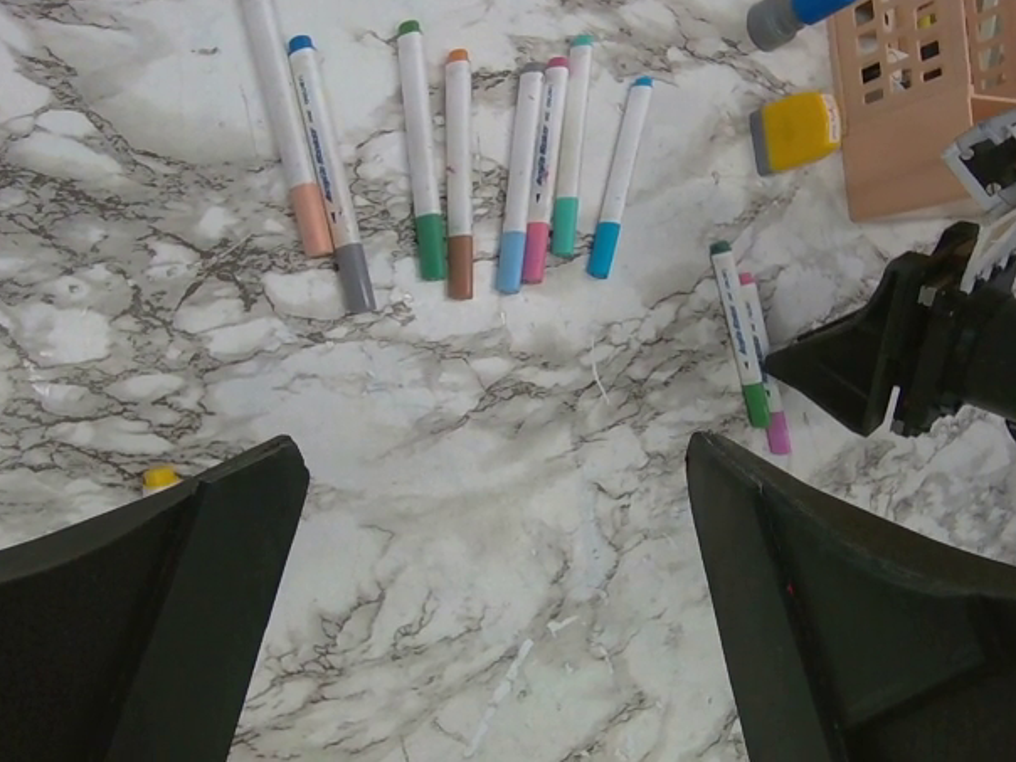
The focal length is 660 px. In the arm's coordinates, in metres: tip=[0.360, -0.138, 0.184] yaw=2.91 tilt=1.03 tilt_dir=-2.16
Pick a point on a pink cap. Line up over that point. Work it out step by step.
Pink cap: at (537, 248)
Where the gripper would land: (319, 430)
Offset right in the image ~ 0.107 m
Offset up in the image ~ 0.092 m
Image right, in the arm's axes = (cos(yaw), sin(yaw)) = (cos(2.91), sin(2.91)) = (-0.973, 0.230)
Image up, in the arm's axes = (-sin(yaw), cos(yaw)) = (-0.230, -0.973)
Move = offset right * image right + offset up * image up = 0.107 * (-0.973, 0.230) + 0.092 * (-0.230, -0.973) = (-0.125, -0.065) m
New position = tip + move = (0.360, -0.138) + (-0.125, -0.065) = (0.235, -0.203) m
Length of the move = sqrt((-0.125)**2 + (-0.065)**2) = 0.141 m
Lined up before the move (within 0.02 m)? 0.141 >= 0.02, so no
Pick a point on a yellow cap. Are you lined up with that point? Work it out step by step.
Yellow cap: at (152, 475)
Where the gripper would land: (319, 430)
Offset right in the image ~ -0.066 m
Offset up in the image ~ -0.016 m
Image right, in the arm's axes = (cos(yaw), sin(yaw)) = (cos(2.91), sin(2.91)) = (-0.973, 0.230)
Image up, in the arm's axes = (-sin(yaw), cos(yaw)) = (-0.230, -0.973)
Move = offset right * image right + offset up * image up = -0.066 * (-0.973, 0.230) + (-0.016) * (-0.230, -0.973) = (0.068, 0.000) m
New position = tip + move = (0.360, -0.138) + (0.068, 0.000) = (0.428, -0.138) m
Length of the move = sqrt(0.068**2 + 0.000**2) = 0.068 m
Lined up (within 0.02 m)? 0.068 >= 0.02, so no
